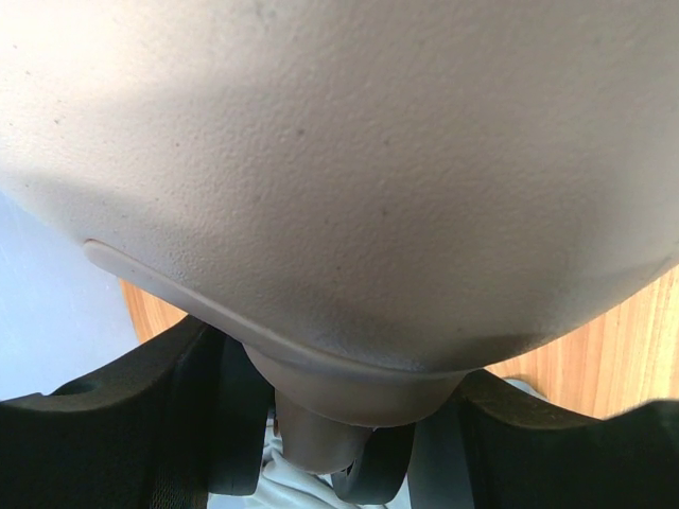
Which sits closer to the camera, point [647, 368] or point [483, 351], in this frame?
point [483, 351]
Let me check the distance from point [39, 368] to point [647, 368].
around 44.2 cm
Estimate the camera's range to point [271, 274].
around 6.1 cm
